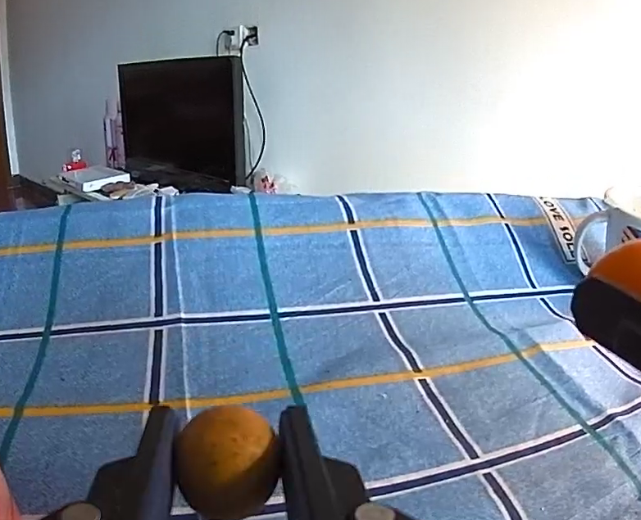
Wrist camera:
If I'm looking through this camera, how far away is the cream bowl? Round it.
I don't see any cream bowl in this image.
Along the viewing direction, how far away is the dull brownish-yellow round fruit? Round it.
10 centimetres from the camera.
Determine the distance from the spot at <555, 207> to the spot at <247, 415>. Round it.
Approximately 47 centimetres.
